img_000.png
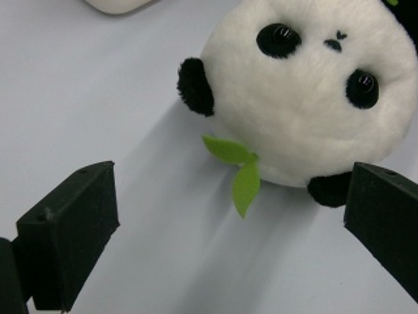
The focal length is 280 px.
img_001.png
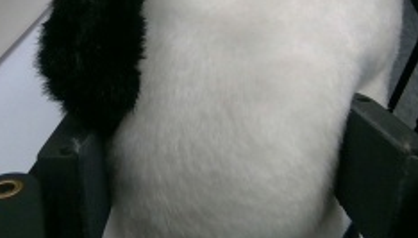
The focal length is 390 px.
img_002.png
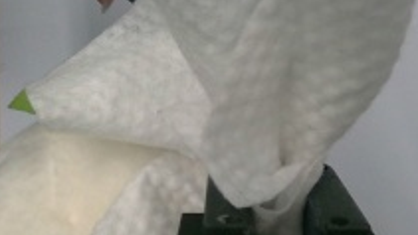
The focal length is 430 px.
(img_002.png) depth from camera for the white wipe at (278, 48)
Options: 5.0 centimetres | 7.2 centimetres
7.2 centimetres
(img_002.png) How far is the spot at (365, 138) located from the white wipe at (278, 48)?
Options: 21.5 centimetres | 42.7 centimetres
21.5 centimetres
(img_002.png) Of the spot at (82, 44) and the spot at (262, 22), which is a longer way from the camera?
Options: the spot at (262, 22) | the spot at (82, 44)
the spot at (82, 44)
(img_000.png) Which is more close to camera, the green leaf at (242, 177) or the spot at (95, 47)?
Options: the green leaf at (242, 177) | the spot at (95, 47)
the green leaf at (242, 177)
